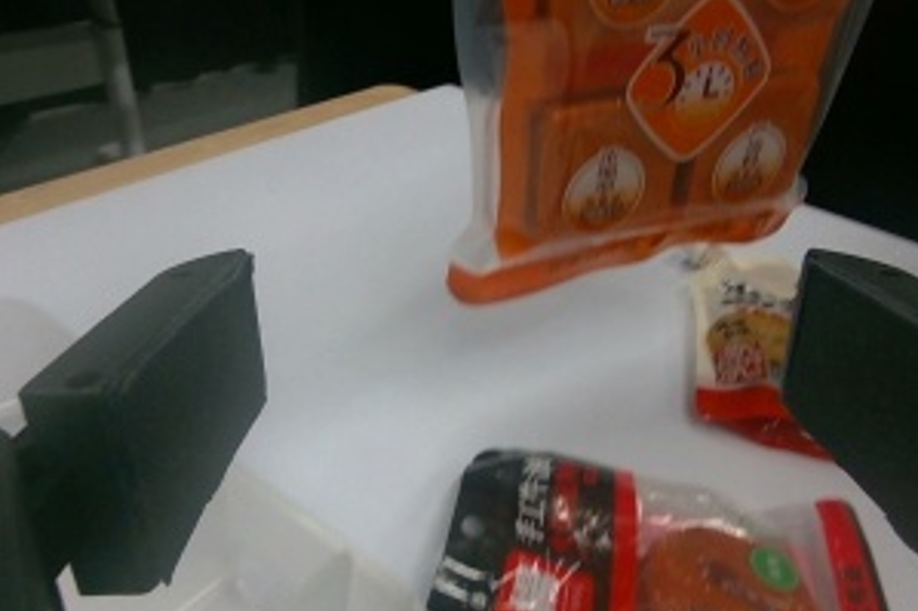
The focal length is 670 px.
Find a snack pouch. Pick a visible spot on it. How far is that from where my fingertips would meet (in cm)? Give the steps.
Where the fingertips would meet: at (508, 278), depth ≈ 10.8 cm
Snack pouch: at (612, 575), depth ≈ 23.0 cm
Forward = object depth - fingertip depth = 23.0 - 10.8 = 12.2 cm
Right of the fingertips ≈ 4.2 cm
Down from the fingertips ≈ 9.7 cm
Total distance = √(forward² + right² + down²) = √(12.2² + 4.2² + 9.7²) = 16.1 cm
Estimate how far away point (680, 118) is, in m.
0.24
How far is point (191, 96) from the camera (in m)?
2.30
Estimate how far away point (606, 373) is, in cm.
34.1
